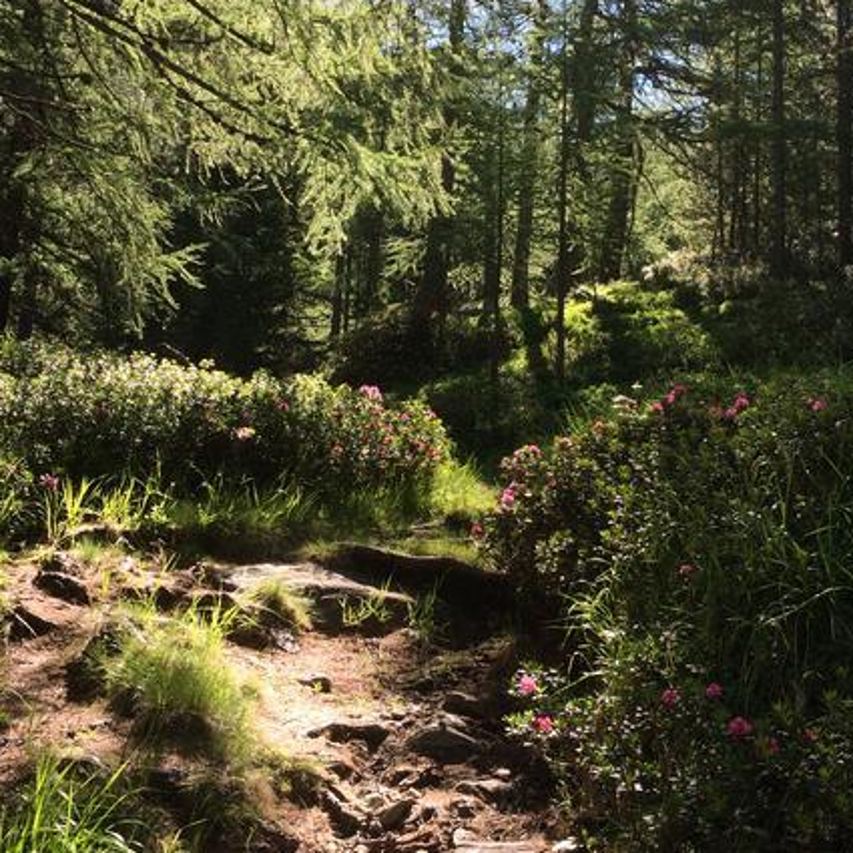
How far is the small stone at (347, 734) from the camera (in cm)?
390.8
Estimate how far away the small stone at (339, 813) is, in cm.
337.2
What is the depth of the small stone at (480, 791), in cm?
355.5
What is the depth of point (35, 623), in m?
3.842
